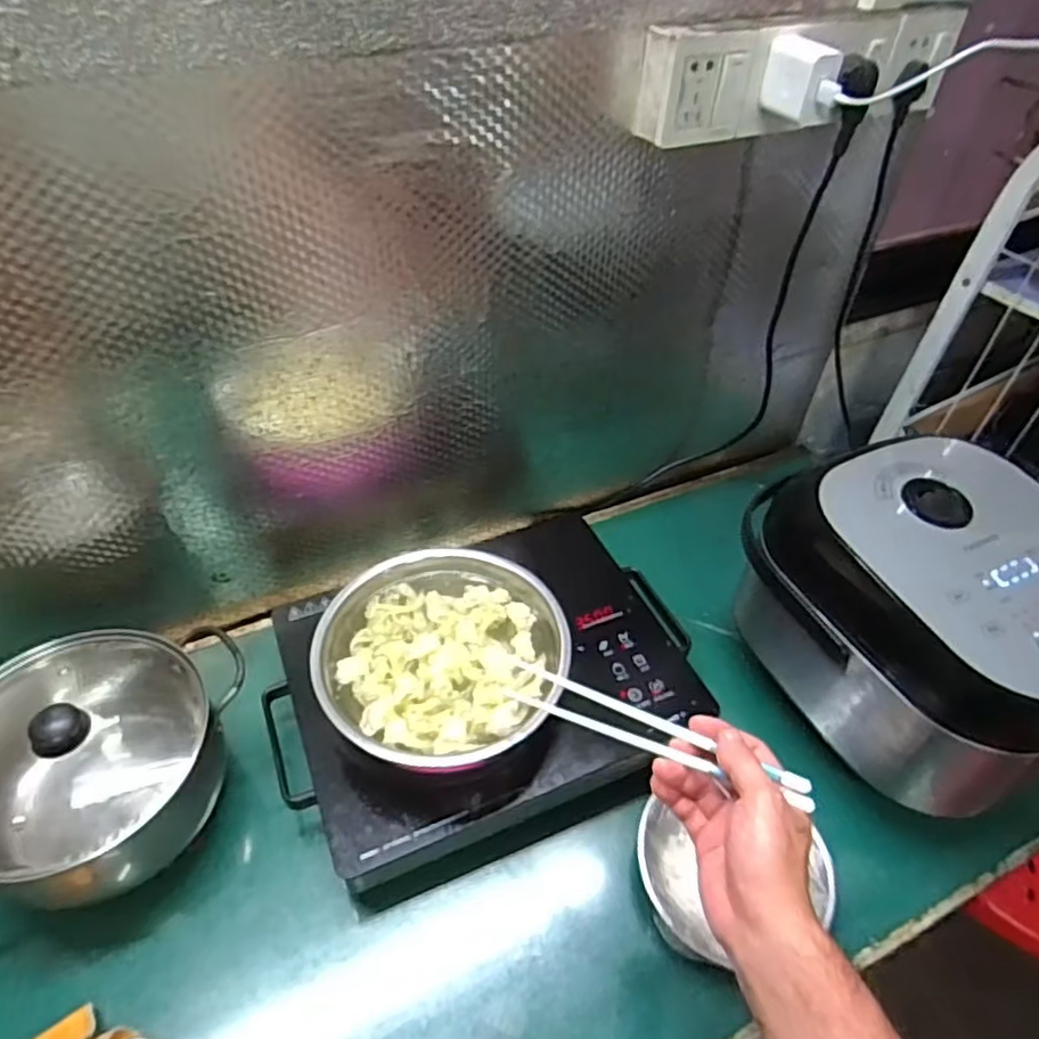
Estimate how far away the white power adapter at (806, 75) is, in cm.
61.6
